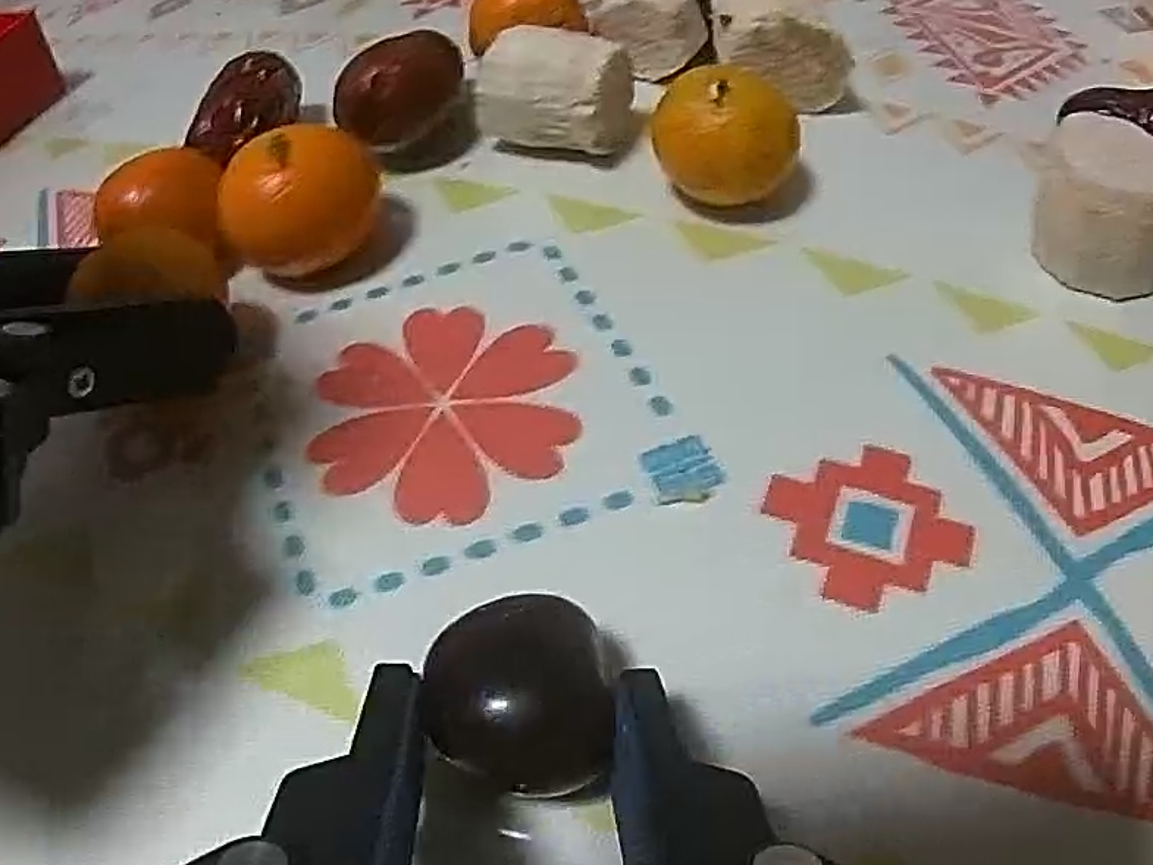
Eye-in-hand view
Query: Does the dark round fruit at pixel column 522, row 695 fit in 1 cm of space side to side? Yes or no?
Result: No.
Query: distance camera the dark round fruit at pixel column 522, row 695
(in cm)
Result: 11 cm.
